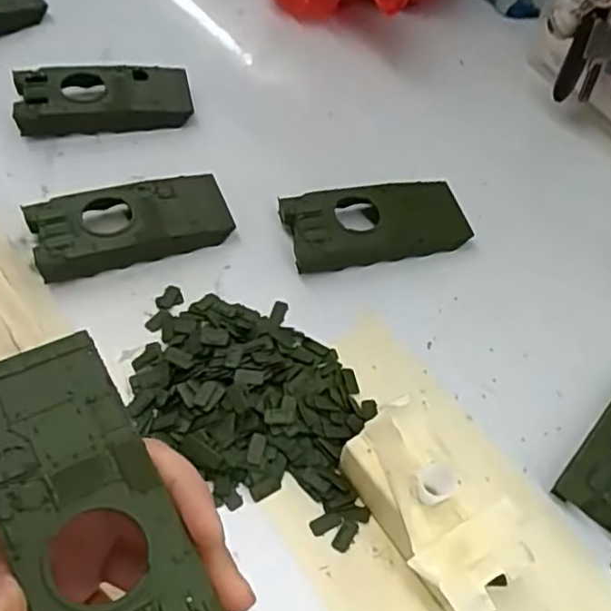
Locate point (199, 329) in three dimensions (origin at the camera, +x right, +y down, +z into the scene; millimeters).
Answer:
(-54, 12, 344)

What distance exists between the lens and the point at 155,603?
18.8 centimetres

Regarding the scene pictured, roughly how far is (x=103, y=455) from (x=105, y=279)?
183 mm

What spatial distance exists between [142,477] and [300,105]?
0.36 m

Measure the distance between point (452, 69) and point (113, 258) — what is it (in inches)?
11.65

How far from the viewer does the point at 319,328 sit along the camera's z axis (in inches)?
14.10

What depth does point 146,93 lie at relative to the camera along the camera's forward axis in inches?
16.86

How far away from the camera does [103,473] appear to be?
0.20 meters

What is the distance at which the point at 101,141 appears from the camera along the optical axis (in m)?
0.43

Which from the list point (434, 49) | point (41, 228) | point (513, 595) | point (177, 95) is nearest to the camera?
point (513, 595)

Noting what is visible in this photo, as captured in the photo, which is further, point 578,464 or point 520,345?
point 520,345

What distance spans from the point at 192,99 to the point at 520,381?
271mm

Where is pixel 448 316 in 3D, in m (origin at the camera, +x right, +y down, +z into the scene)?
(0.079, 0.006, 0.363)

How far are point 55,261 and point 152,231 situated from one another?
52 mm

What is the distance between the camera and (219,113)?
448 mm

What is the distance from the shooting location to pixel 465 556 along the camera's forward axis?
25.4cm

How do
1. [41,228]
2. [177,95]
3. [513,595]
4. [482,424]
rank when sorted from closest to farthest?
1. [513,595]
2. [482,424]
3. [41,228]
4. [177,95]

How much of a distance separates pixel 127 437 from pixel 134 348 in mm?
148

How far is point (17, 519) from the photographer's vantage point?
186 mm

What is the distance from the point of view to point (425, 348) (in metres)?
0.35

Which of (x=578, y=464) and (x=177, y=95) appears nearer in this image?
(x=578, y=464)

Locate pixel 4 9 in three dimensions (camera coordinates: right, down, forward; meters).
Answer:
(-0.207, -0.204, 0.478)

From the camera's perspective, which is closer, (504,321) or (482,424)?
(482,424)
